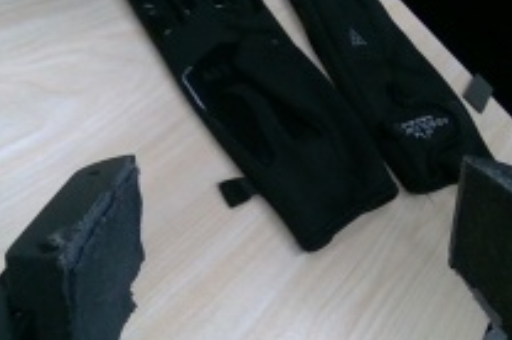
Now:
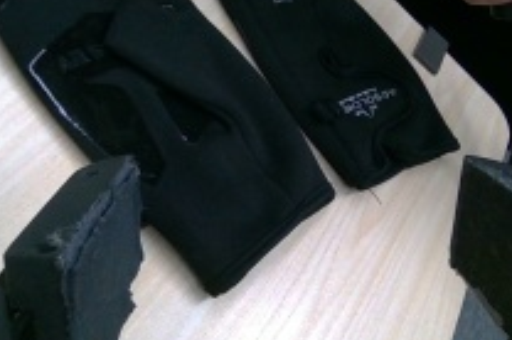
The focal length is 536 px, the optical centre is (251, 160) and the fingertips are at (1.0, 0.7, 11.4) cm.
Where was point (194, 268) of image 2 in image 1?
[293, 230]
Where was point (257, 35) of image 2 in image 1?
[339, 68]
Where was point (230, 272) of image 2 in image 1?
[322, 233]
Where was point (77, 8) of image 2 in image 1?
[214, 38]
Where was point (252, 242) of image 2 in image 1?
[337, 214]
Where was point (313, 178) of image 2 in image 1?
[382, 176]
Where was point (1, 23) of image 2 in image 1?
[163, 45]
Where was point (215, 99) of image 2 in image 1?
[309, 111]
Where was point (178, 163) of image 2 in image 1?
[284, 154]
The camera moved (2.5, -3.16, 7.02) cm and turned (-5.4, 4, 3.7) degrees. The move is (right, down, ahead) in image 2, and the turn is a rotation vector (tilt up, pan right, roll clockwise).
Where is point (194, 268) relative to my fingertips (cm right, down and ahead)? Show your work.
In image 1: (293, 230)
Lens distortion: small
Without the rotation = (293, 230) rotated by (5.4, -4, -3.7) degrees = (258, 177)
Disparity in y = 177 - 268 = -91 px
Pixels from centre = 177 - 160 = 17 px
Depth = (focal length * move down - pixels from centre * move ahead) / disparity = (536 * (-3.16) - 17 * 7.02) / (-91) = (-1693.76 - 119.34) / (-91) = -1813.1 / (-91) = 19.9 cm
Right of the camera = (x - centre x) * depth / focal length = (194 - 251) * 19.9 / 536 = -2.1 cm
Down from the camera = (y - centre y) * depth / focal length = (268 - 160) * 19.9 / 536 = 4.0 cm
From the fingertips = (right, down, depth) - fingertips = (-2.1, 4.0, 19.9) - (1.0, 0.7, 11.4) = (-3.1, 3.3, 8.5) cm
Is that point where the fingertips would close? no
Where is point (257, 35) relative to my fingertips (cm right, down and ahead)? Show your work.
In image 1: (339, 68)
Lens distortion: small
Without the rotation = (339, 68) rotated by (5.4, -4, -3.7) degrees = (295, 12)
Disparity in x = 295 - 257 = 38 px
Pixels from centre = 295 - 251 = 44 px
Depth = (focal length * move right - pixels from centre * move ahead) / disparity = (536 * 2.5 - 44 * 7.02) / 38 = (1340 - 308.88) / 38 = 1031.12 / 38 = 27.1 cm
Right of the camera = (x - centre x) * depth / focal length = (257 - 251) * 27.1 / 536 = 0.3 cm
Down from the camera = (y - centre y) * depth / focal length = (35 - 160) * 27.1 / 536 = -6.3 cm
From the fingertips = (right, down, depth) - fingertips = (0.3, -6.3, 27.1) - (1.0, 0.7, 11.4) = (-0.7, -7.0, 15.7) cm
Is that point where the fingertips would close? no
